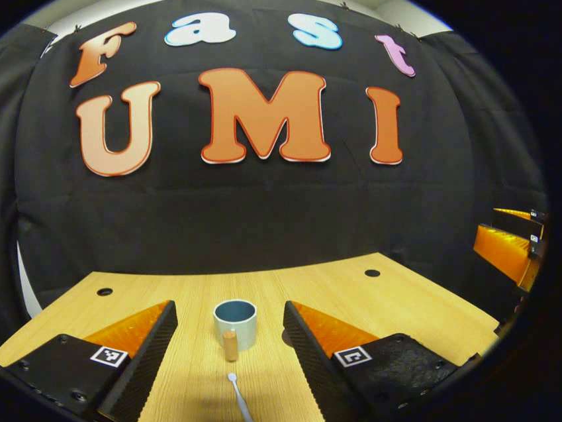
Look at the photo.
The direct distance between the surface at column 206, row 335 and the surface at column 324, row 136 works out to 0.704 m.
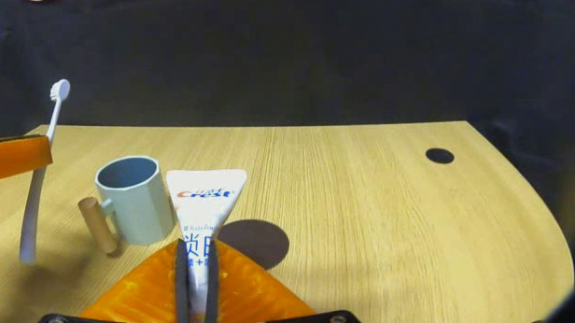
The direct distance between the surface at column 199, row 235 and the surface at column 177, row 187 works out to 0.048 m.
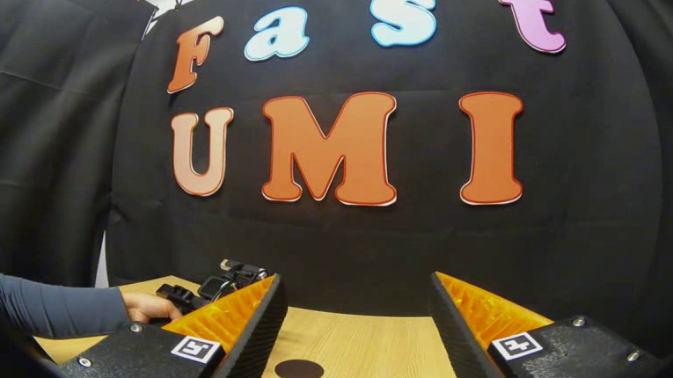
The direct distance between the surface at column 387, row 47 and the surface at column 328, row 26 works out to 0.205 m.
